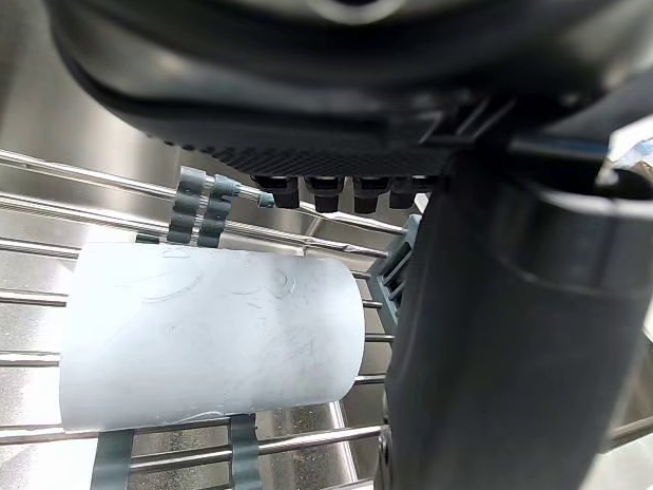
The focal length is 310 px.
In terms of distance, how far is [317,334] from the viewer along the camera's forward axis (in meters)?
0.128

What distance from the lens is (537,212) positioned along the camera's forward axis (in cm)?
4.2

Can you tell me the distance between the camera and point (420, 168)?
0.223 feet

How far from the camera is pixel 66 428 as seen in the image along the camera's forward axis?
0.103 meters

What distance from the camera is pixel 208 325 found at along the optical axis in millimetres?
113

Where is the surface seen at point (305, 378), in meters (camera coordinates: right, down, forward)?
(-0.008, 0.054, 0.126)

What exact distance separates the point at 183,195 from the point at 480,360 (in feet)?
0.531

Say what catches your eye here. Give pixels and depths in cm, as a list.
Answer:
- cup (209, 338): 11.2 cm

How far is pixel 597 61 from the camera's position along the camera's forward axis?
1.58 inches

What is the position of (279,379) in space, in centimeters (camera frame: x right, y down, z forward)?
(-1.8, 5.3, 12.2)

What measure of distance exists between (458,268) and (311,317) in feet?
0.282

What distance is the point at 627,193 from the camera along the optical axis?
4.2 cm

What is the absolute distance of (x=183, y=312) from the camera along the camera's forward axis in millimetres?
111

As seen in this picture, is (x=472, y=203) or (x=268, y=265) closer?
(x=472, y=203)

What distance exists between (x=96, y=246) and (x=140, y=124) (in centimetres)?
7.8

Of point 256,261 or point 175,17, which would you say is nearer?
point 175,17

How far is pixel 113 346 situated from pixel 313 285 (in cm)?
7.2

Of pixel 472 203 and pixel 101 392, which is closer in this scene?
pixel 472 203
